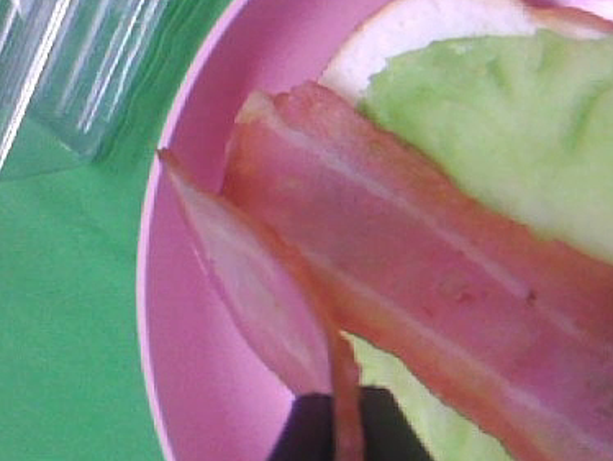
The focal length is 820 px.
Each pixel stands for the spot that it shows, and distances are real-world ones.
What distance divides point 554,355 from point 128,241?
14.4 centimetres

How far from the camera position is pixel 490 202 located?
172 millimetres

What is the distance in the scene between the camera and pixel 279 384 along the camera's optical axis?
8.92 inches

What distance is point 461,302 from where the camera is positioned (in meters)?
0.175

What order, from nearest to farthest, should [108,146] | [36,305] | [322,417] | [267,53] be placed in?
[322,417]
[267,53]
[108,146]
[36,305]

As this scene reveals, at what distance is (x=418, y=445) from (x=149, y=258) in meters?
0.131

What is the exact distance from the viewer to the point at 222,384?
0.226m

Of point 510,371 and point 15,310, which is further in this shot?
point 15,310

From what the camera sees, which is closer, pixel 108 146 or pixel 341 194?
pixel 341 194

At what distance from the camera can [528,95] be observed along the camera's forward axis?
0.546 ft

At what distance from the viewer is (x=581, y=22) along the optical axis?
0.532ft

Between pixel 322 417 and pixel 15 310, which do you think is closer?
pixel 322 417

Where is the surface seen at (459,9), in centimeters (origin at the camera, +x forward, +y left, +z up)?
(17.4, -3.3, 4.7)

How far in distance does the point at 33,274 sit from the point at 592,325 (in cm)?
19.3

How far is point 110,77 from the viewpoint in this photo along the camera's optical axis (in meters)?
0.255

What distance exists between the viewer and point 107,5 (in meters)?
0.253

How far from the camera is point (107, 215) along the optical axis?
0.865 ft

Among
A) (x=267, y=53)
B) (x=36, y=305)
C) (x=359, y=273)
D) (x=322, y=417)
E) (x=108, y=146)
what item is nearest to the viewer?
(x=322, y=417)

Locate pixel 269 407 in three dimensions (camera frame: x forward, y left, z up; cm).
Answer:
(22.7, 1.0, -4.9)

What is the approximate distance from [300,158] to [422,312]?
0.046 m

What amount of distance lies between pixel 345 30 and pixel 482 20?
42mm

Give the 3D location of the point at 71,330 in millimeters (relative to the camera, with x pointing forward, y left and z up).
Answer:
(276, 78, -33)

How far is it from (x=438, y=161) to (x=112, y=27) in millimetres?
124
